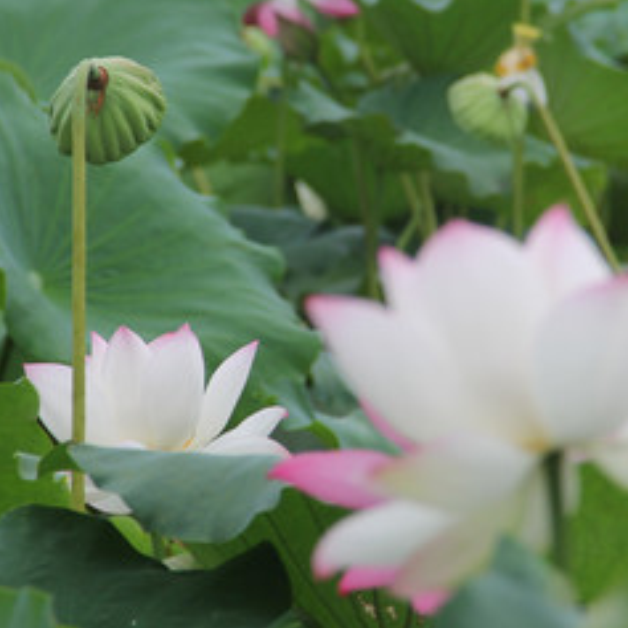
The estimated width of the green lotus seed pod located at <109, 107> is 0.07 m.
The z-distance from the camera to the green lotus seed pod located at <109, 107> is 1.40 m.
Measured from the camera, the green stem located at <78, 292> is 1.37 m away.
